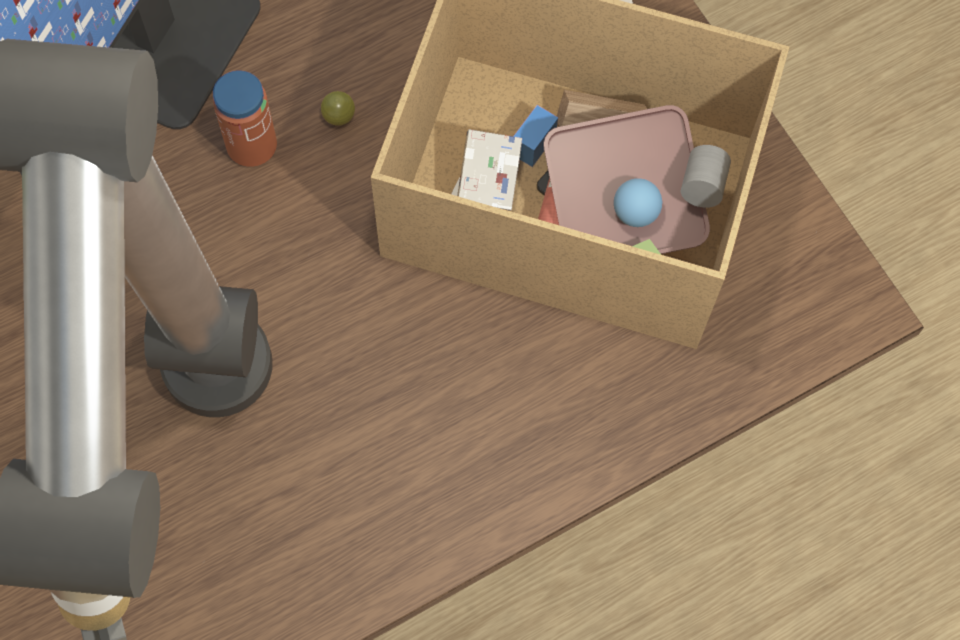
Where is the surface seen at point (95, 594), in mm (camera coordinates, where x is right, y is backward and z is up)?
(-306, -1289, -219)

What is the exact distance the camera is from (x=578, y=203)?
1.917 metres

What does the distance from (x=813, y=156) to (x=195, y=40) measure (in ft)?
4.591

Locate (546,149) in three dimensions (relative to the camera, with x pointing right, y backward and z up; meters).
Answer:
(0.079, -1.911, 0.201)

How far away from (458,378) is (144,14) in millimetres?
594

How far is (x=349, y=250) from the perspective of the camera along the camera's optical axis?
1982 millimetres

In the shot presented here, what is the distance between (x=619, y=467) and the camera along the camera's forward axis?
188.8 cm

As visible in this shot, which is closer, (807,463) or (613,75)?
(613,75)

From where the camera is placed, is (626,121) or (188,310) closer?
(188,310)

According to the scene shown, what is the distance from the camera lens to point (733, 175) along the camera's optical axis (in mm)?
2020

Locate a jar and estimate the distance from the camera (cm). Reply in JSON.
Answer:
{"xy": [244, 118], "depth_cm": 190.6}

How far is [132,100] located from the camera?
3.904 ft

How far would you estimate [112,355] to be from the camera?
4.021 feet

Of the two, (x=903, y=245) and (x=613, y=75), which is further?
(x=903, y=245)

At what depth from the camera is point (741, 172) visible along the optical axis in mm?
1981

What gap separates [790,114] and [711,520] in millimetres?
815

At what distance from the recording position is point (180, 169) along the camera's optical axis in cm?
201.9

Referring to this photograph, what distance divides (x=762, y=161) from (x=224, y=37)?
0.703m
